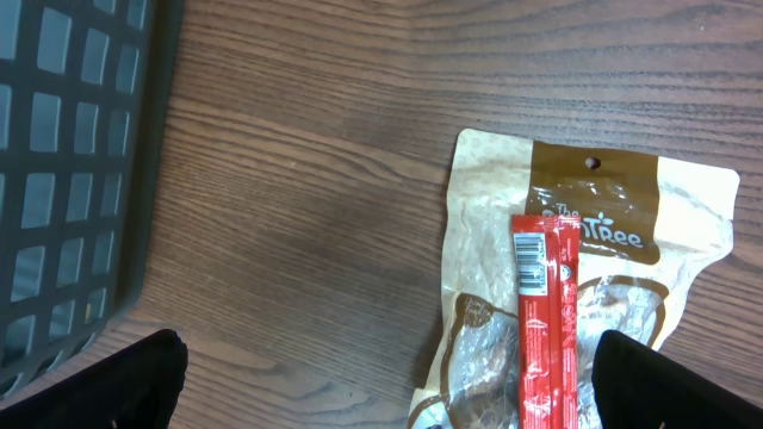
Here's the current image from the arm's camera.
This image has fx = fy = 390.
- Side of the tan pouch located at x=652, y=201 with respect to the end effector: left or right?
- Right.
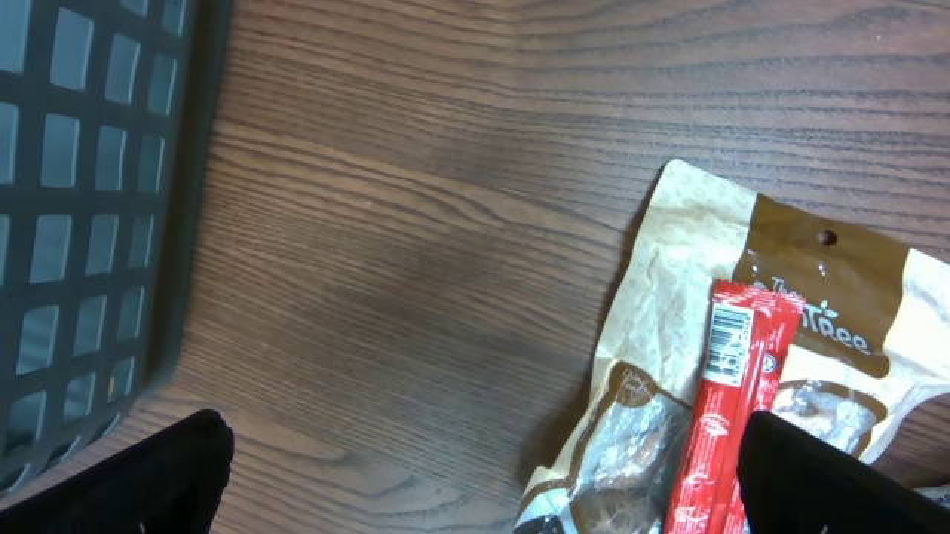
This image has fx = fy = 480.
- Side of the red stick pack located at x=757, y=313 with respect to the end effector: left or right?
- Right.
